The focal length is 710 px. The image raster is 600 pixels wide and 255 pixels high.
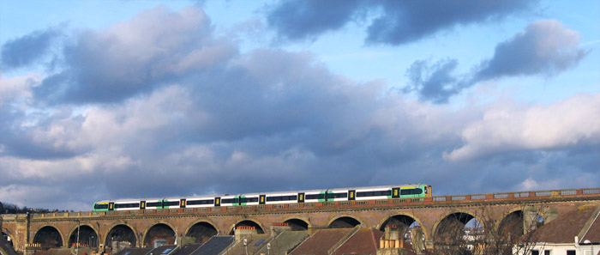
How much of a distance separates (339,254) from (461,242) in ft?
56.1

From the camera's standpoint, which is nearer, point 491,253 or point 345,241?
point 491,253

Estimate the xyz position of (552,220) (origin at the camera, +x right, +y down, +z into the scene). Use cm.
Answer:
(2384, 874, 6712)

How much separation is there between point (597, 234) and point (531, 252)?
5.44 metres

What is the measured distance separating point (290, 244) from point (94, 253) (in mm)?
22535

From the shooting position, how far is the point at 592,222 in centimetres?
6066

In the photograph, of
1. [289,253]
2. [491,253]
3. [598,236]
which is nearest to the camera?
[491,253]

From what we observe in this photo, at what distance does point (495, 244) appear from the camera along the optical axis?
48469 millimetres

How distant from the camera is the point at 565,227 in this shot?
61719 mm

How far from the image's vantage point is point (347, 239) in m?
68.0

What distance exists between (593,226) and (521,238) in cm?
616

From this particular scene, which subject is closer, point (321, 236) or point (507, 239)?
point (507, 239)

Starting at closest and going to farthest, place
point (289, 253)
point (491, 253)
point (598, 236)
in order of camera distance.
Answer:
point (491, 253)
point (598, 236)
point (289, 253)

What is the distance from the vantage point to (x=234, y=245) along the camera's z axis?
7688 centimetres

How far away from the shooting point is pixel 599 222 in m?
60.4

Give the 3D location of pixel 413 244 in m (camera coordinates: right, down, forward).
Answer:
(9.96, 10.22, 62.31)

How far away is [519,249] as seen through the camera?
56.4 m

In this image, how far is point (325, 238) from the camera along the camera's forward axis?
71.1m

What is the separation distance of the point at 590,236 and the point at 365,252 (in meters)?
18.7

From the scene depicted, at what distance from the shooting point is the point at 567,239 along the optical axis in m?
59.5

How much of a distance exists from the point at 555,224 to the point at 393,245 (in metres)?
21.0

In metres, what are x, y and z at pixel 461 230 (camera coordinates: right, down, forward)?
(13.34, 8.49, 58.69)
